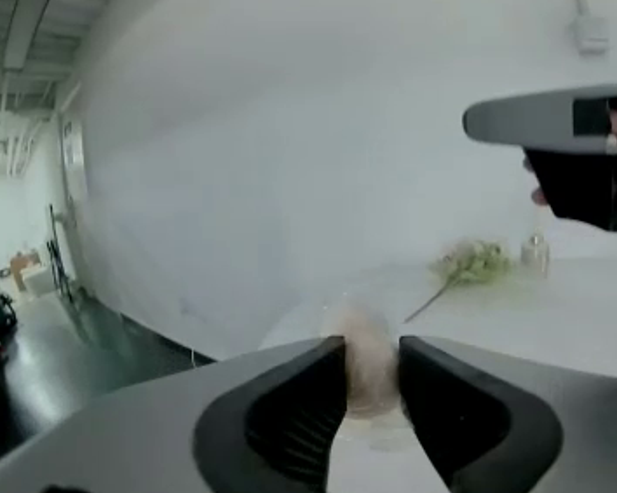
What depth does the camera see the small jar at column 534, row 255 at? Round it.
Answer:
About 0.45 m.
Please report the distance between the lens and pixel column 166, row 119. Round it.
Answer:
Looks like 1.13 m.
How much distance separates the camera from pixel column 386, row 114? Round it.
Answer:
It's roughly 0.62 m from the lens.
